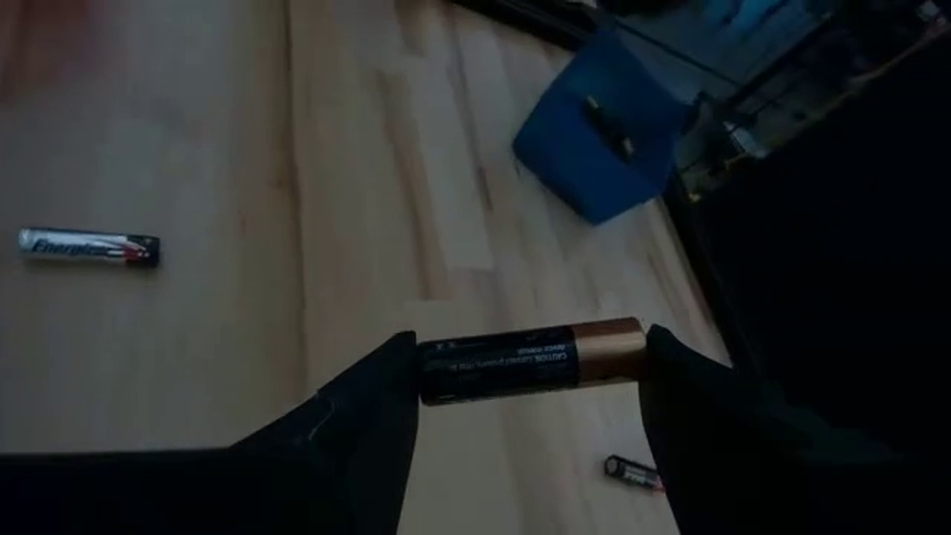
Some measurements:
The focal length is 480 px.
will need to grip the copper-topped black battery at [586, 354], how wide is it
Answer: About 1.2 centimetres.
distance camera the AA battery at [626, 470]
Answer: Depth: 31.3 centimetres.
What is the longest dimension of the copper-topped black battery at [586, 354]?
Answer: close to 4.5 centimetres
